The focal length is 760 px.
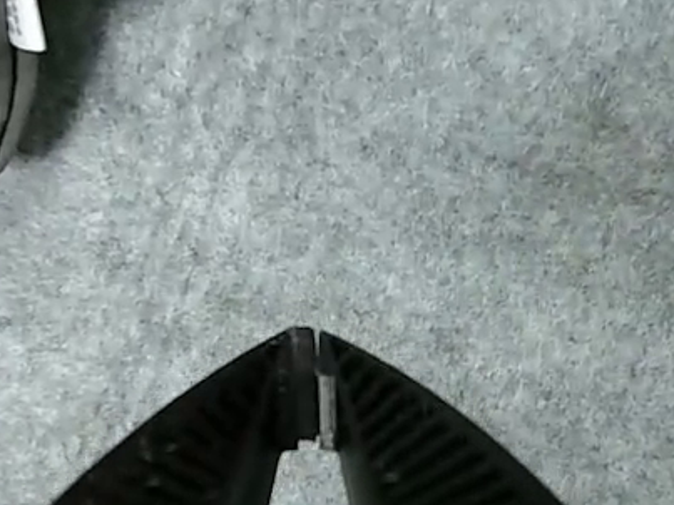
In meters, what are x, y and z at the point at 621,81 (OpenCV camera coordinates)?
(0.068, -0.041, 0.180)

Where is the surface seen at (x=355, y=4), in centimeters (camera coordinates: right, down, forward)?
(0.4, -5.8, 17.5)

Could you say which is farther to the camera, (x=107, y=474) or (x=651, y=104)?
(x=651, y=104)

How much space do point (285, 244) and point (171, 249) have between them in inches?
1.15

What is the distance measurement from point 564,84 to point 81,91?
116 mm

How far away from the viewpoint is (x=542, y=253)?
7.58 inches

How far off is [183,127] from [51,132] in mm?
33

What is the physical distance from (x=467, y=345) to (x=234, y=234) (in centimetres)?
6.7

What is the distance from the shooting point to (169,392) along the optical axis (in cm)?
20.5

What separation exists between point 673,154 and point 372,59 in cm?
7.7

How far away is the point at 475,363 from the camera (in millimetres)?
201

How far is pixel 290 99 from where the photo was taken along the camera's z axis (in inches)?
7.14

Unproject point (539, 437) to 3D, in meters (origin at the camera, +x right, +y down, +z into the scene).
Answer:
(0.054, 0.049, 0.206)

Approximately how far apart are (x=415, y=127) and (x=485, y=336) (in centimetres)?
5.8

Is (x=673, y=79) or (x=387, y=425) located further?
(x=673, y=79)

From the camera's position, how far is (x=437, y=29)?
0.579 ft

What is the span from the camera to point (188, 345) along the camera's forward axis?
0.658 ft

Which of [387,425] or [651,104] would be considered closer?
[387,425]

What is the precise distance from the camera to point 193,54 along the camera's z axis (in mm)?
179

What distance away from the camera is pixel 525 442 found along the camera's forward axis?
206 millimetres

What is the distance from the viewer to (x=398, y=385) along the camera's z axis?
0.390ft
